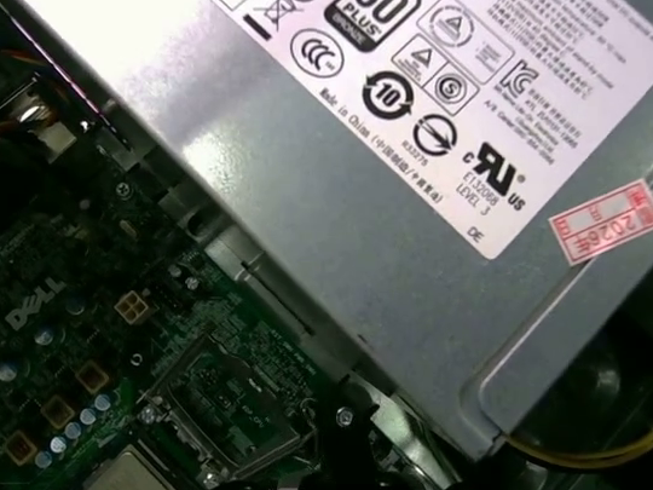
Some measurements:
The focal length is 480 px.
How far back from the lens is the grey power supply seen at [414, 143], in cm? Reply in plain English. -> The grey power supply seen at [414, 143] sits 6.5 cm from the camera.
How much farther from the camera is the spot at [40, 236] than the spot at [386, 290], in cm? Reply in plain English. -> Behind the spot at [386, 290], at a greater camera distance, sits the spot at [40, 236], by 13.6 cm.
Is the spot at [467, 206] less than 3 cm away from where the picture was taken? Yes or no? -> No.
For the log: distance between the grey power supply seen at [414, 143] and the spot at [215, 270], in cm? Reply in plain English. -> distance from the grey power supply seen at [414, 143] to the spot at [215, 270] is roughly 15.1 cm
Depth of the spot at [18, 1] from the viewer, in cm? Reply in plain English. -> The estimated depth of the spot at [18, 1] from the camera is 6.5 cm.
